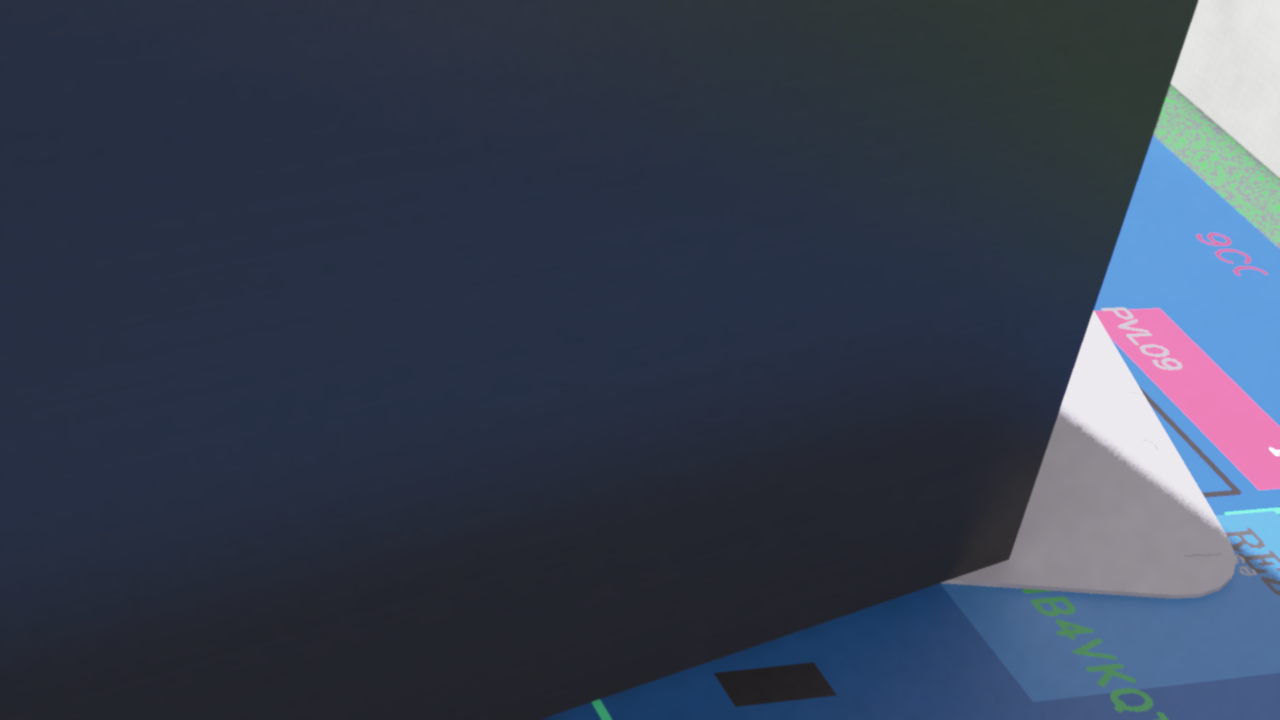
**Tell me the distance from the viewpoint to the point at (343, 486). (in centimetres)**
32.5

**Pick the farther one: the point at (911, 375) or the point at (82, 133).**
point at (911, 375)

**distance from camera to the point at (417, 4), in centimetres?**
29.1

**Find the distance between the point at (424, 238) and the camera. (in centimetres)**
31.1

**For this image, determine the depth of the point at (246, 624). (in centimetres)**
32.7

